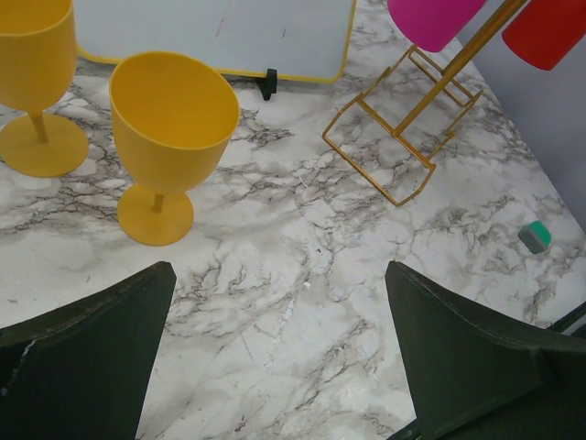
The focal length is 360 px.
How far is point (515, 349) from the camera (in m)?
0.063
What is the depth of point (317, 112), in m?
0.531
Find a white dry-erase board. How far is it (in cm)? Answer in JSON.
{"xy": [241, 37], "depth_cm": 44.6}
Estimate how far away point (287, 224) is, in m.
0.428
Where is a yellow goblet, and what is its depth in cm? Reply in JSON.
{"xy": [176, 109], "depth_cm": 28.3}
